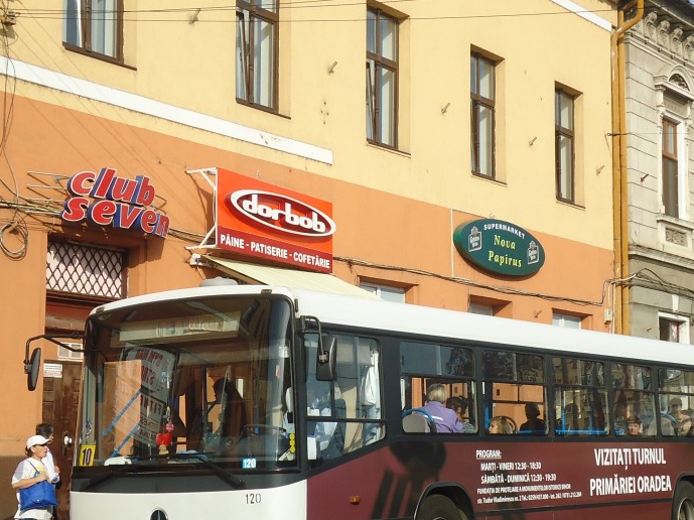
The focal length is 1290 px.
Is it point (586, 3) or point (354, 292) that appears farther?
point (586, 3)

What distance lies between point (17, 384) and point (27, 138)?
283 cm

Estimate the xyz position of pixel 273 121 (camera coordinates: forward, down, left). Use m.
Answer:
(18.61, -1.98, 1.05)

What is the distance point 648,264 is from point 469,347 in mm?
15185

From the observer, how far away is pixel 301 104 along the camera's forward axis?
19.2m

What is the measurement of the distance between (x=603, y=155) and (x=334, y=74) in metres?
8.76

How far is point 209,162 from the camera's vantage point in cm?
1735

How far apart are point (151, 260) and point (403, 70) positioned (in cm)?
689

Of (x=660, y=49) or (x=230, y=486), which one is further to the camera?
(x=660, y=49)

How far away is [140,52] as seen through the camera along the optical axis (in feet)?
54.7

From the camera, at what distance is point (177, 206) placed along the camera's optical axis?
1682 cm

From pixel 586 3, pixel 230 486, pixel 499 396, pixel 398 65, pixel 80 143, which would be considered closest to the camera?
pixel 230 486

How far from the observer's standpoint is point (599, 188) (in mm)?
26426

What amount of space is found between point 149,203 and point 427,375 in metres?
5.19

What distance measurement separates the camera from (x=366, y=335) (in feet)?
38.3

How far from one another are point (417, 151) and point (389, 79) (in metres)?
1.28

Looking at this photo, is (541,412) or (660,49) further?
(660,49)

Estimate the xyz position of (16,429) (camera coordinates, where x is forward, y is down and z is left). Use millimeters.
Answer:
(14431, 1898, 3689)

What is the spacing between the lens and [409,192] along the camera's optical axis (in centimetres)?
2117

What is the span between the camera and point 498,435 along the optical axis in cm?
1311

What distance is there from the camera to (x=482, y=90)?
23727 millimetres

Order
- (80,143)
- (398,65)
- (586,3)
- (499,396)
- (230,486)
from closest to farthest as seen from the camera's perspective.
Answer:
(230,486)
(499,396)
(80,143)
(398,65)
(586,3)

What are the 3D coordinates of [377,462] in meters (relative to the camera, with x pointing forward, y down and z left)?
(11.46, 1.81, -0.27)
